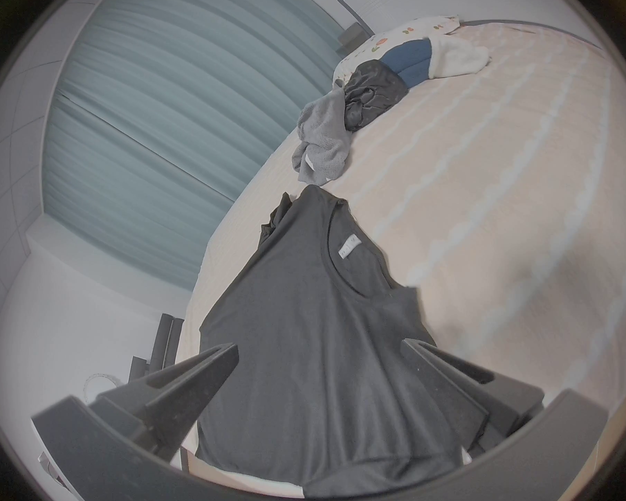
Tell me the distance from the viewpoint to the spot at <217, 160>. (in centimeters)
Approx. 132 cm.
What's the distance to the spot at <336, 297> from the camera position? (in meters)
Approx. 0.21 m.
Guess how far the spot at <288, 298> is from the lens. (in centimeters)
Approx. 27 cm.
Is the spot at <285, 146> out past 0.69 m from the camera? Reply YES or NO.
YES.
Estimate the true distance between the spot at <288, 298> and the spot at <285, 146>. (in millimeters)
Approx. 921 mm.
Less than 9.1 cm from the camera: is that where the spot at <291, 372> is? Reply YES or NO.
NO.
